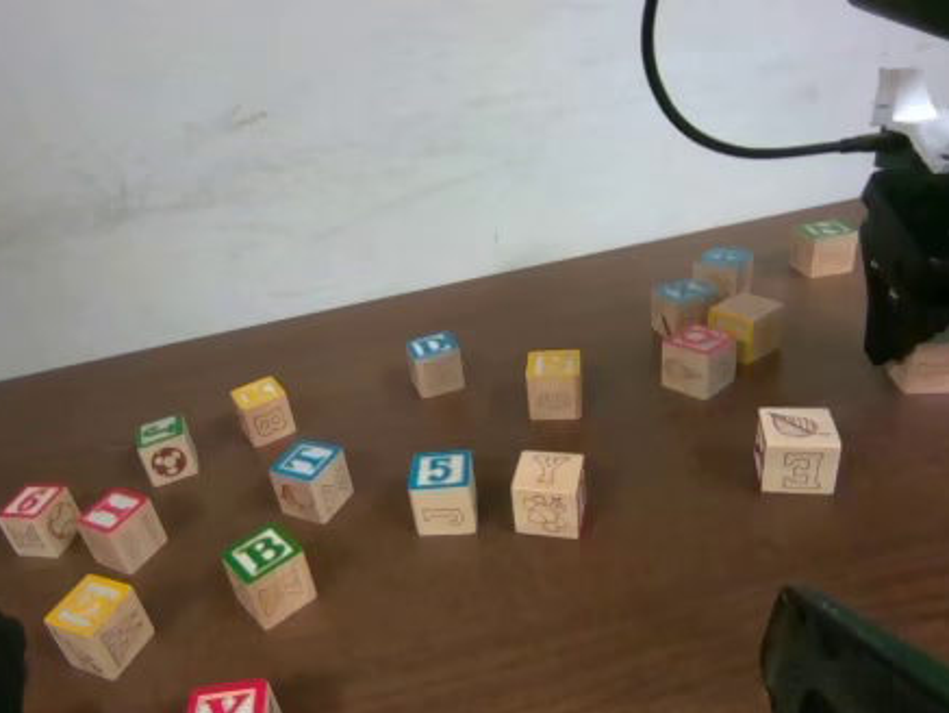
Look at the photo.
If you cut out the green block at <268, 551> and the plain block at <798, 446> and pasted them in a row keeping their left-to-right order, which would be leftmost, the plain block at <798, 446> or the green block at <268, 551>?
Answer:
the green block
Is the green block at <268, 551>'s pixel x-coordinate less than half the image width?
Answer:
yes
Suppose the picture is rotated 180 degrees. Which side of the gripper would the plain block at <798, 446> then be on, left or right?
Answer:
left
